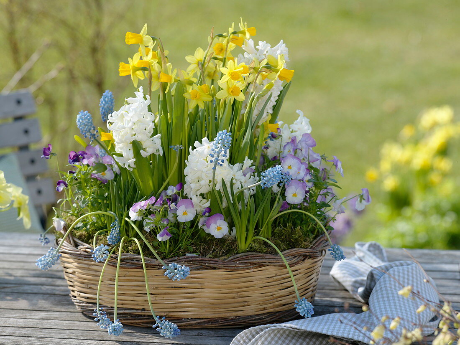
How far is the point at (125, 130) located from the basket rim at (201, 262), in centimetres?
About 23.2 centimeters
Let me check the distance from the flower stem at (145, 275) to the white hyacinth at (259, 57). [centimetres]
About 40.6 centimeters
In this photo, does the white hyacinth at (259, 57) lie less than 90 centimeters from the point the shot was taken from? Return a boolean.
False
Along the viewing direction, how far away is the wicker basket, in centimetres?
About 118.2 centimeters
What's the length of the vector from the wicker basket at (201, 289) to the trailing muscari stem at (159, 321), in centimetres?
About 9.0 centimeters
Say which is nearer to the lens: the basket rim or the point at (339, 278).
The basket rim
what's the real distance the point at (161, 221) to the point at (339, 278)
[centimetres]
About 41.4 centimeters
